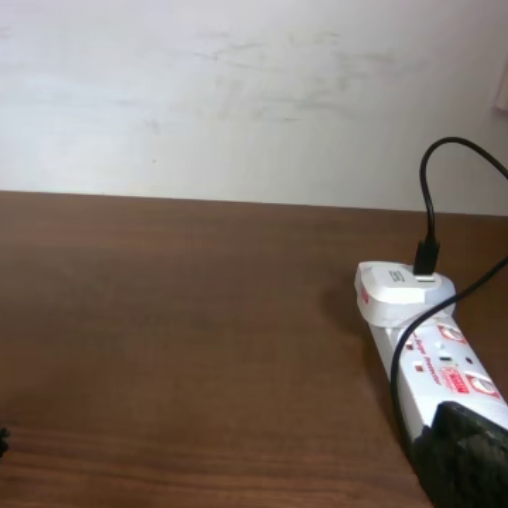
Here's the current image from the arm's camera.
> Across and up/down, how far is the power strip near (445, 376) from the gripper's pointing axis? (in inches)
Right by 6.2 in, then down by 5.3 in.
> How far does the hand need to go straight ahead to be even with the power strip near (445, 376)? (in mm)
178 mm.
